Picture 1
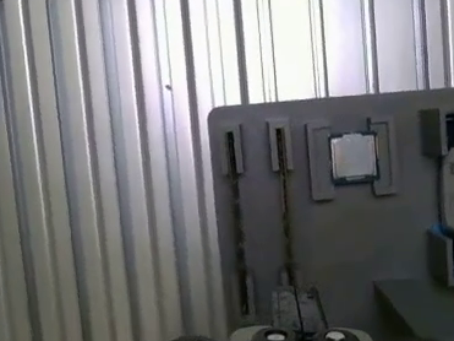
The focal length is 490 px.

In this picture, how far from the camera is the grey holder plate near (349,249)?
37.1 centimeters
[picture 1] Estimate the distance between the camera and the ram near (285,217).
36.4 centimeters
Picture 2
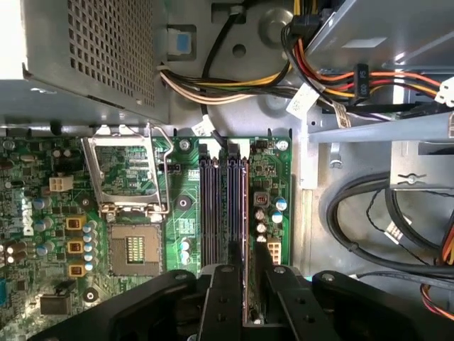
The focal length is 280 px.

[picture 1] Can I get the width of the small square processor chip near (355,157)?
3.3 centimeters
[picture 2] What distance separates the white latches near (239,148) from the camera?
19.2 centimeters
